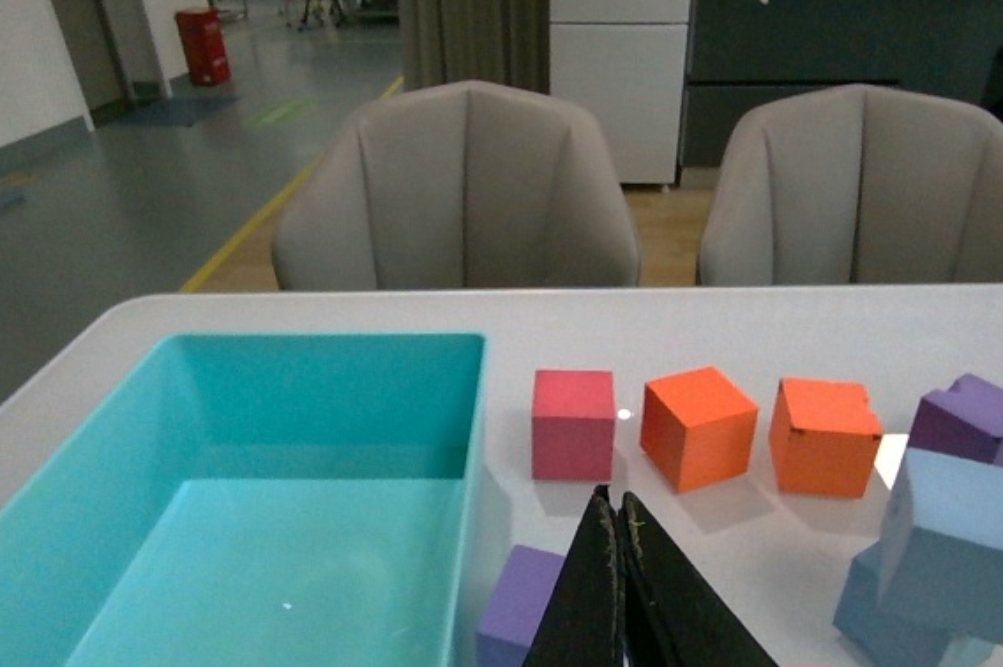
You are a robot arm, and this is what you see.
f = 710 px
If objects in the photo were listed from top to bottom, which of the pink block at (573, 406) or the purple cube at (505, 630) would come earlier?
(A) the pink block
(B) the purple cube
A
From the camera's view, to catch the pink block at (573, 406) before it topples sideways into the blue block at (922, 659), put the support on its left or right side?
(A) left
(B) right
B
Would a coin placed midway between the blue block at (922, 659) and the purple cube at (505, 630) be on the right of the purple cube at (505, 630) in the photo?
(A) no
(B) yes
B
